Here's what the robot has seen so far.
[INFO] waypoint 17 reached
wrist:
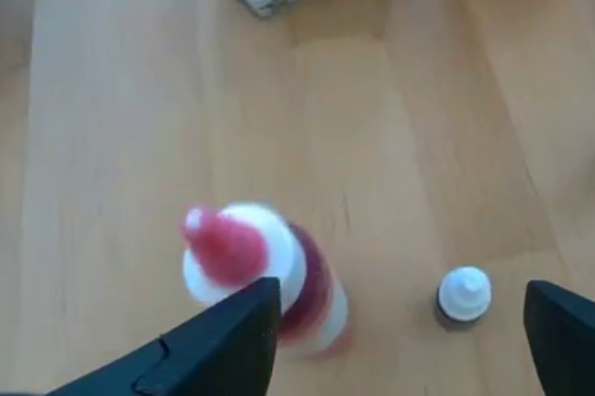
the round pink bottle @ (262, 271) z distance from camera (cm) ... 11.2
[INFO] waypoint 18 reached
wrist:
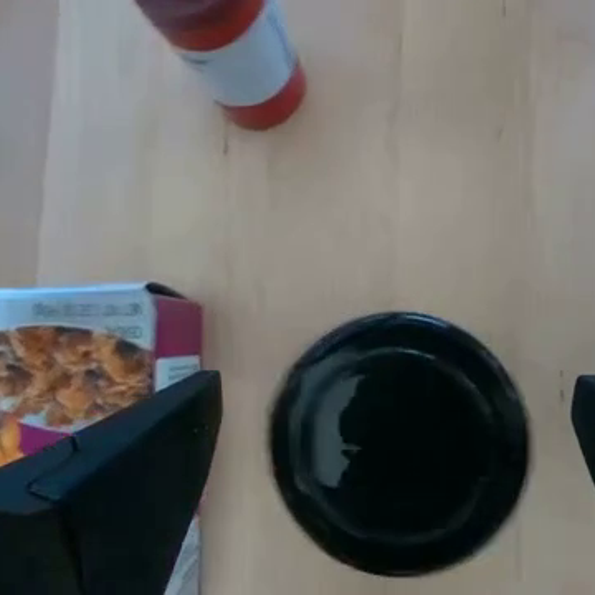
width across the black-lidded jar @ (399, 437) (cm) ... 4.3
